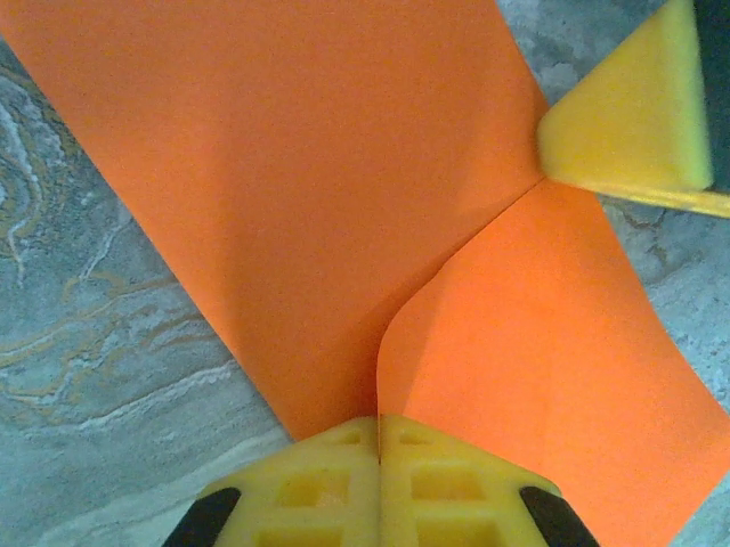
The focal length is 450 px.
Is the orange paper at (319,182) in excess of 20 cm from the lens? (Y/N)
N
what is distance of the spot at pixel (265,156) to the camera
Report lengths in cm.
8.7
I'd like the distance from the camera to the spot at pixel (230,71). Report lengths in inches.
3.3
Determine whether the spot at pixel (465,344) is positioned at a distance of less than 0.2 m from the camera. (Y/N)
Y
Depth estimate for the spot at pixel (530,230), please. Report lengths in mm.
110
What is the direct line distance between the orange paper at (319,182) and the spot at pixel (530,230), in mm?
54
